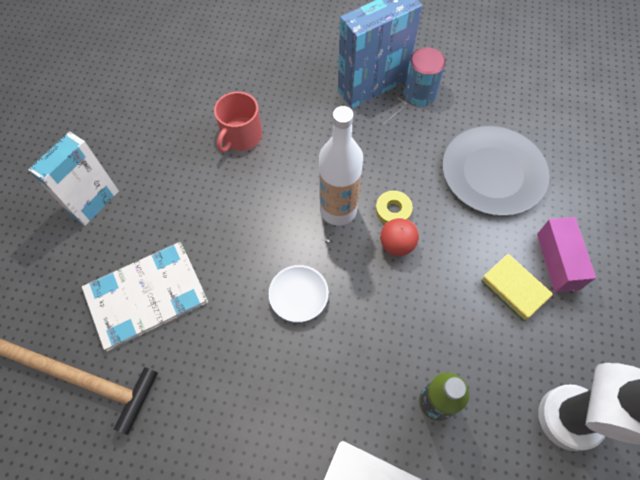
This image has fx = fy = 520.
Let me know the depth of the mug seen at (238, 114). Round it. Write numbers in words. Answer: one hundred sixteen centimetres
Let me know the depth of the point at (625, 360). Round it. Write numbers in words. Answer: ninety-four centimetres
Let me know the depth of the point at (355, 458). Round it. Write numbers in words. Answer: eighty-six centimetres
